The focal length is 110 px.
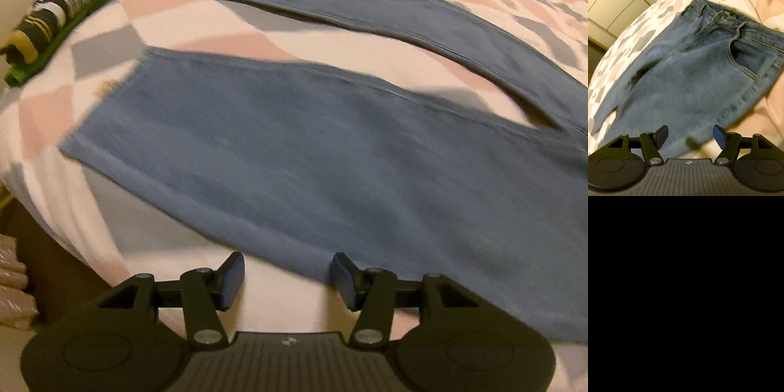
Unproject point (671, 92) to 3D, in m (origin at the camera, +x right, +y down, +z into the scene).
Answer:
(-0.030, -0.011, 0.237)

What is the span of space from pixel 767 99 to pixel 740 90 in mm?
46

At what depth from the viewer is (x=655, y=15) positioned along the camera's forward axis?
0.593m

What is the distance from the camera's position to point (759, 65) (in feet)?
0.518

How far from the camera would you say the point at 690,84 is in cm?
22.0

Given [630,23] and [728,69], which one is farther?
[630,23]

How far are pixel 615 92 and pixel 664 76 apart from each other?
0.342m

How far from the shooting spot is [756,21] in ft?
0.539

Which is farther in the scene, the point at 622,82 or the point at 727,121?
the point at 622,82

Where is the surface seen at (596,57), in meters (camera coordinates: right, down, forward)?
(-2.834, -1.311, 2.561)

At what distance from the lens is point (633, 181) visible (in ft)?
0.121

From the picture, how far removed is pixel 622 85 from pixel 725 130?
0.422 meters

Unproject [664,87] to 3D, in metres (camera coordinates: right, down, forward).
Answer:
(-0.048, -0.024, 0.250)

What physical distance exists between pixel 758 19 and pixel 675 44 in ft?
0.753

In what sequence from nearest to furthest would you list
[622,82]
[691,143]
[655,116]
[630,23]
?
[691,143], [655,116], [622,82], [630,23]

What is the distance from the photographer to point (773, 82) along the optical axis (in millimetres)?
132

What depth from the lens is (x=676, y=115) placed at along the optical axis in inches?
8.33

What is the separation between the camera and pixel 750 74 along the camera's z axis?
161 millimetres

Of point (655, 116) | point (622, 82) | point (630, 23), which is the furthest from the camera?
point (630, 23)

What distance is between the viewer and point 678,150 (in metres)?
0.187

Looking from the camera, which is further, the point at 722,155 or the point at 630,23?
the point at 630,23

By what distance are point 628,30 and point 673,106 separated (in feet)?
3.510

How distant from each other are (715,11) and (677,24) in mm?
182
